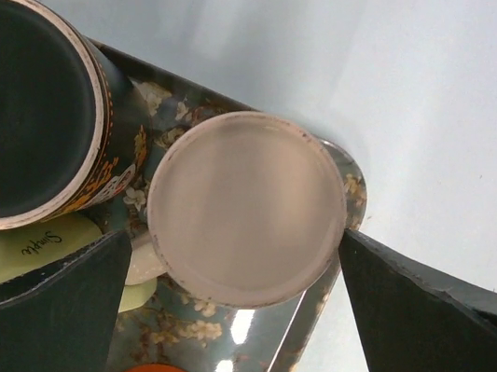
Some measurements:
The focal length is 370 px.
**Direction in the image for moving the black mug at x=13, y=101 to the upside-down pale mug at x=246, y=204? Answer up or down.**
down

**To put the upside-down pale mug at x=246, y=204 where the black mug at x=13, y=101 is, should it go right or left in the photo?**
left

**If we drive the gripper forward 0.7 inches, do the fingertips stop short of the point where they'd be even with the black mug at x=13, y=101?**
yep

